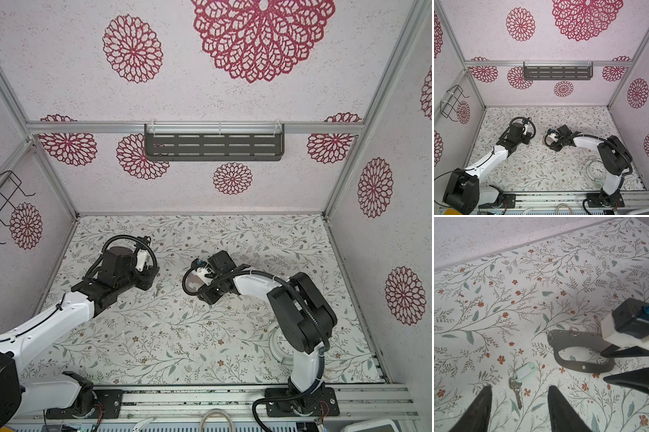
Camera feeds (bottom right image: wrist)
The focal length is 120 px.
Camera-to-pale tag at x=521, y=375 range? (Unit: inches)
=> 9.4 inches
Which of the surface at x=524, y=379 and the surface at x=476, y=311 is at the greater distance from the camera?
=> the surface at x=476, y=311
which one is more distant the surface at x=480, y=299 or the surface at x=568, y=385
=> the surface at x=480, y=299
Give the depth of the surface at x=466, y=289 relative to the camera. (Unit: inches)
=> 12.2 inches
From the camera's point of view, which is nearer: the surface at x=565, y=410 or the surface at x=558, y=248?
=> the surface at x=565, y=410
